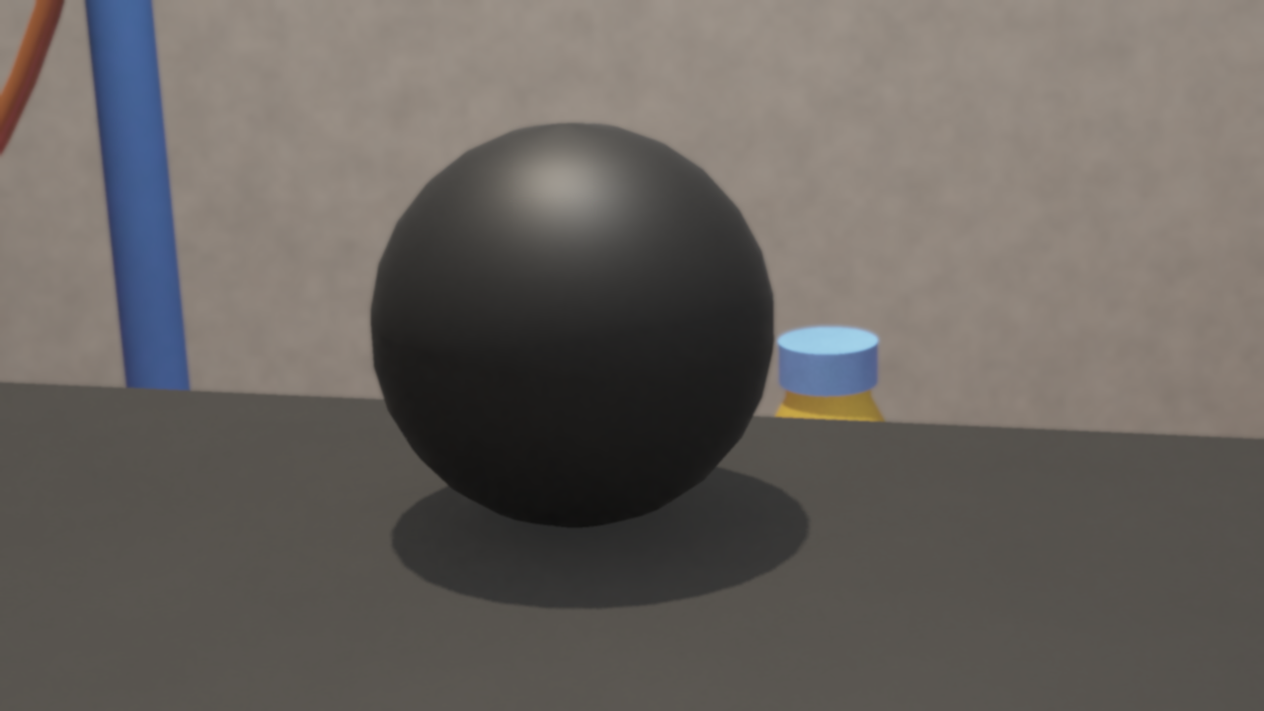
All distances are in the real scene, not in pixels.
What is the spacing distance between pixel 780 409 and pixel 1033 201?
253.9cm

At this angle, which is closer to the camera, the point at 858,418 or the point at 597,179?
the point at 597,179

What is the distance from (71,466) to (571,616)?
0.403 feet

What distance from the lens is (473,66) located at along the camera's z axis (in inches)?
120.51

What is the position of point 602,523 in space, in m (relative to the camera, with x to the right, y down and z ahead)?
(-0.005, 0.027, 0.330)

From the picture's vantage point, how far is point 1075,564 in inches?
12.55

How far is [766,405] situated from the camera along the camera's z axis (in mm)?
3192

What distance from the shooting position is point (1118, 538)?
0.328 m

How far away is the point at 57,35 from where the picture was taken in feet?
10.077

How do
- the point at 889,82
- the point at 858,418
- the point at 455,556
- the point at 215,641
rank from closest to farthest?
the point at 215,641 < the point at 455,556 < the point at 858,418 < the point at 889,82

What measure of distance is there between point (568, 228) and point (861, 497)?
0.079 metres

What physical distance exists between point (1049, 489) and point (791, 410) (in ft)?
0.870

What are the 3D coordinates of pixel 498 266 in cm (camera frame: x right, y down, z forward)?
(-2.0, -1.3, 30.7)

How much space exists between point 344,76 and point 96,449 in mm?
2738

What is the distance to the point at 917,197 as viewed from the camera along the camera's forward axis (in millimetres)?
3091

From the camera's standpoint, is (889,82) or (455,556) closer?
(455,556)

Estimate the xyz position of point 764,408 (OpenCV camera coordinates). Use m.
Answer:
(0.208, 0.083, 3.193)

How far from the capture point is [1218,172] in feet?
10.047

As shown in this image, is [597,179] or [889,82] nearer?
[597,179]

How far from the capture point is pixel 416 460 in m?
0.378

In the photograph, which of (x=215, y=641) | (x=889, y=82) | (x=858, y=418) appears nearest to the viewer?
(x=215, y=641)

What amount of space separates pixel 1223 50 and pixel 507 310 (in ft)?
9.459

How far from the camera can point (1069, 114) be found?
304.7 cm
